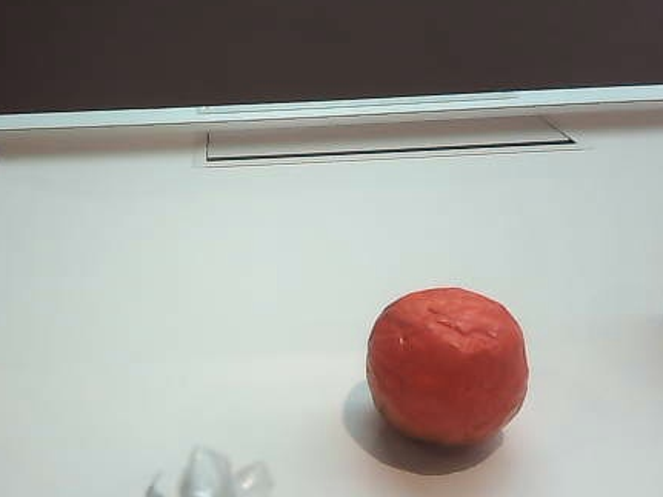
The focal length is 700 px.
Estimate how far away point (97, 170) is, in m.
0.702
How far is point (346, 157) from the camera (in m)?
0.704
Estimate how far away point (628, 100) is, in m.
0.828
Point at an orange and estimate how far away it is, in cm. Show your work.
Pixel: (446, 365)
Edge pixels: (366, 366), (528, 366)
Size in the image = 528 - 366 = 162 px
Real size ≈ 7.1 cm
Depth = focal length * real size / size in the image = 700 * 7.1 / 162 = 30.7 cm
